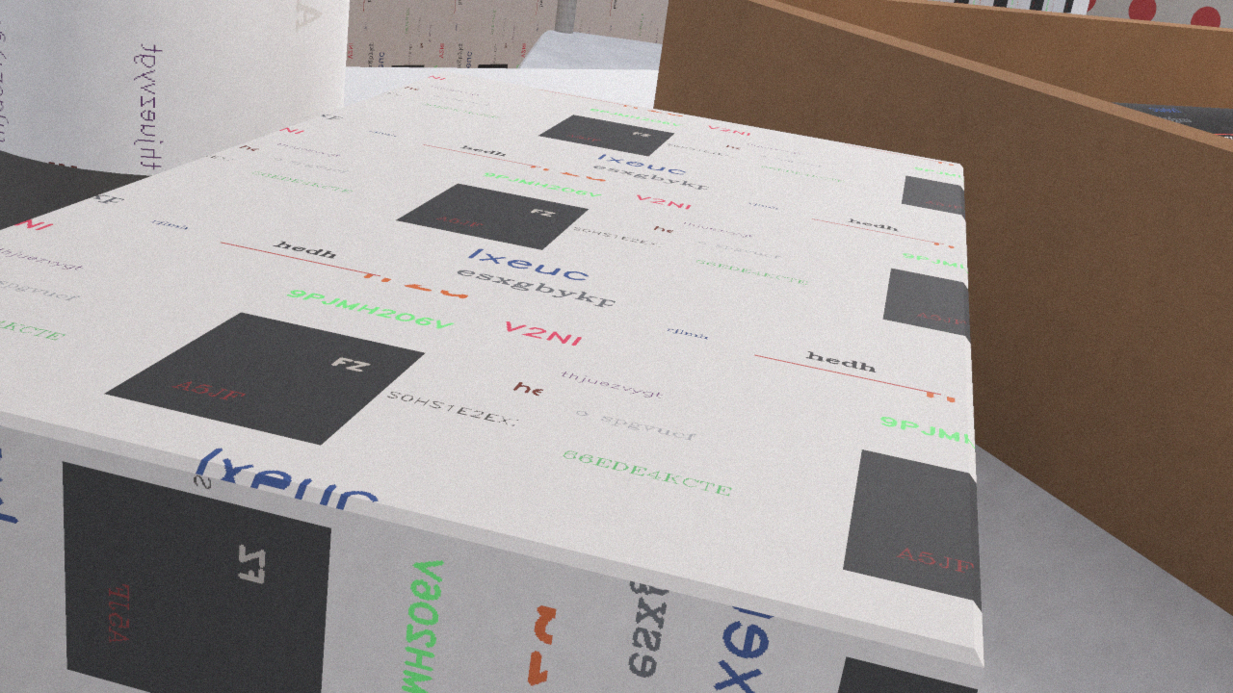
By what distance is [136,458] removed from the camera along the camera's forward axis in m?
0.098

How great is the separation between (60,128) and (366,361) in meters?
0.152

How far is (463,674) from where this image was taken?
97 millimetres

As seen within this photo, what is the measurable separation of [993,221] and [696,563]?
0.199 m

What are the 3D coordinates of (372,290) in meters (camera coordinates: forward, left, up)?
(0.136, 0.026, 0.006)

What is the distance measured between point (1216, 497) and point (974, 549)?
0.148m

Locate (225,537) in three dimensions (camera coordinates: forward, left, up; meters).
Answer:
(0.098, 0.029, -0.014)

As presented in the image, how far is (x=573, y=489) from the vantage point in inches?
3.97

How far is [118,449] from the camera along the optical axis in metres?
0.098

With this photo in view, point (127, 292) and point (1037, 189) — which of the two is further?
point (1037, 189)

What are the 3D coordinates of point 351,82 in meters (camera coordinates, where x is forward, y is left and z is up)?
(0.555, 0.113, 0.113)

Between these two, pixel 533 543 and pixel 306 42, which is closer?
pixel 533 543

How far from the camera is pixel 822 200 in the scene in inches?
7.88

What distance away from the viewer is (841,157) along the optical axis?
9.16 inches

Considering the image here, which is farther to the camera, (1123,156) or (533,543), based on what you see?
(1123,156)

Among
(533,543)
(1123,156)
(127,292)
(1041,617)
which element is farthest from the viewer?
(1123,156)

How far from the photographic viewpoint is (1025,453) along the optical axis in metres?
0.268

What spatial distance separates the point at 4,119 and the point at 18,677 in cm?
16.7

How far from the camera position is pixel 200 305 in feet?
0.413

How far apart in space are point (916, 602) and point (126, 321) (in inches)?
2.94

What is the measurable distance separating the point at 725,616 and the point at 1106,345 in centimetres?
18.0

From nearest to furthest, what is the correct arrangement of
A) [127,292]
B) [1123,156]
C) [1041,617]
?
[127,292] < [1041,617] < [1123,156]

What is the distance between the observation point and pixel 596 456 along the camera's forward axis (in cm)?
10.7
